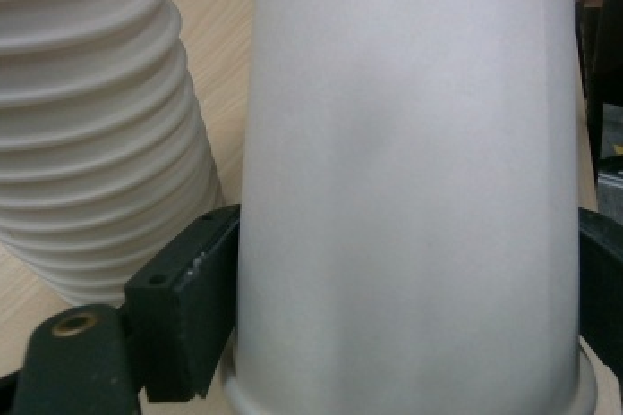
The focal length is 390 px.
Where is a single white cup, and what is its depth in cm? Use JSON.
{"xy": [410, 165], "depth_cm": 5.8}
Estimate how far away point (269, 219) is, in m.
0.07
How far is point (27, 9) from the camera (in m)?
0.08
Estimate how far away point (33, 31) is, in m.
0.09
